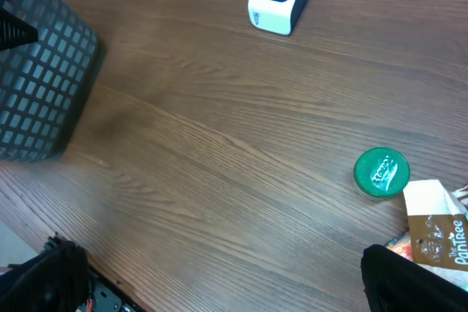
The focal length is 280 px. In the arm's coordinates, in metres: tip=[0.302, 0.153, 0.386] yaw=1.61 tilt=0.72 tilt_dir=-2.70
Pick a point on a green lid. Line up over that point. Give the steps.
Green lid: pixel (382, 169)
Spot straight below the gripper: (308, 227)
Gap right in the picture ~ 0.103 m
Gap up in the picture ~ 0.076 m
Picture right, in the arm's axes = (cos(yaw), sin(yaw)) = (cos(1.61), sin(1.61)) = (-0.039, 0.999)
Picture up, in the arm's axes = (-sin(yaw), cos(yaw)) = (-0.999, -0.039)
Move = gap right * picture right + gap up * picture up = 0.103 * (-0.039, 0.999) + 0.076 * (-0.999, -0.039) = (-0.080, 0.100) m
Target = tip + move = (0.302, 0.153) + (-0.080, 0.100) = (0.222, 0.253) m
Distance to move = sqrt((-0.080)**2 + 0.100**2) = 0.128 m
Lined up already (within 0.02 m)? 0.128 >= 0.02, so no
